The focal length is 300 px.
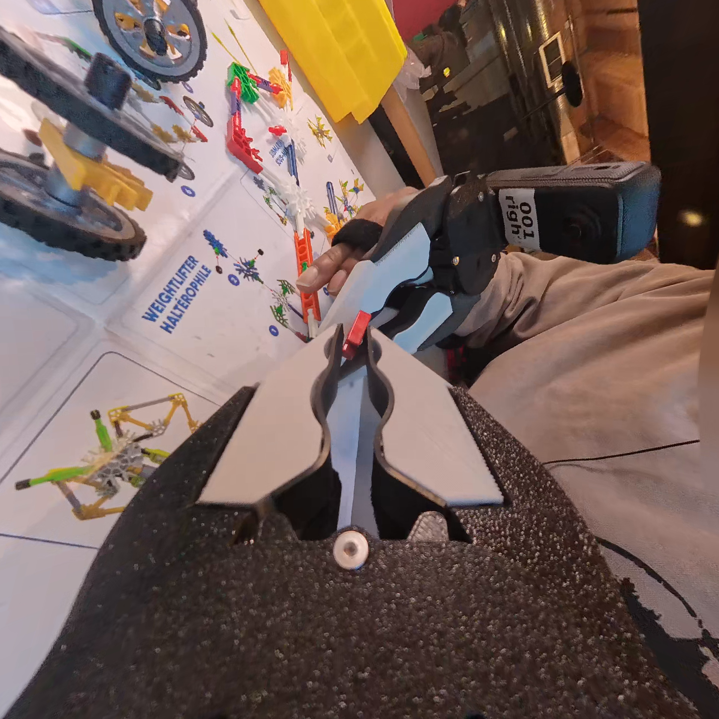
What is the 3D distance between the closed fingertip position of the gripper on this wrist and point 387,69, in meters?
0.365

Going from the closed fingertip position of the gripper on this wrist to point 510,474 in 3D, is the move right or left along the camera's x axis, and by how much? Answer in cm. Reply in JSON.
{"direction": "right", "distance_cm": 3.5}

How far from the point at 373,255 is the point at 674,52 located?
14.901ft

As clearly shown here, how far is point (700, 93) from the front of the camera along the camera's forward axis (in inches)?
109.00

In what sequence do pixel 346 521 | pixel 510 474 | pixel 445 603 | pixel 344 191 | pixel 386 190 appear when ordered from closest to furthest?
1. pixel 445 603
2. pixel 510 474
3. pixel 346 521
4. pixel 344 191
5. pixel 386 190

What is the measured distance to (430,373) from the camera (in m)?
0.103

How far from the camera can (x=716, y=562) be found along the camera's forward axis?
0.183 metres

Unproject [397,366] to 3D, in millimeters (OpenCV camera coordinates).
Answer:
(13, 2, 106)

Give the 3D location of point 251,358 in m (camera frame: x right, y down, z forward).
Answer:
(-0.055, -0.001, 0.152)

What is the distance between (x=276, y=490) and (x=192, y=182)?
0.561 ft

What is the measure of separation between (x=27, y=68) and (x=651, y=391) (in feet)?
1.235

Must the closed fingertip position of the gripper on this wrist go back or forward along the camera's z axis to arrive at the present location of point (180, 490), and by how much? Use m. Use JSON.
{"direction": "back", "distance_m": 0.087}

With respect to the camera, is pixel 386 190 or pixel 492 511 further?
pixel 386 190

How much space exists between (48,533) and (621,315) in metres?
0.420

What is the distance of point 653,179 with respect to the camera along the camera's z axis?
0.131 m

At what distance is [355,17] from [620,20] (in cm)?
623.3

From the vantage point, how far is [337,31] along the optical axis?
326 millimetres

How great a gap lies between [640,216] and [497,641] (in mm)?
179

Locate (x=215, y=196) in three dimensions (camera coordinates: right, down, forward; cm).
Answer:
(-8.2, -9.2, 17.0)

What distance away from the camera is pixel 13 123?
4.08 inches

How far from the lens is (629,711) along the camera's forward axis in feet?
0.121

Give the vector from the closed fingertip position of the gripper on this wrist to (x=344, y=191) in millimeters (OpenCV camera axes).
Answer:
(-17, -172, 182)

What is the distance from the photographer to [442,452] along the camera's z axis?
0.075 metres

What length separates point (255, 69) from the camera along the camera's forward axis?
0.262m

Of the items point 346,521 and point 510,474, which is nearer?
point 510,474

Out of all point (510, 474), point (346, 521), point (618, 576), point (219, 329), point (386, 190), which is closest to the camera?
point (510, 474)
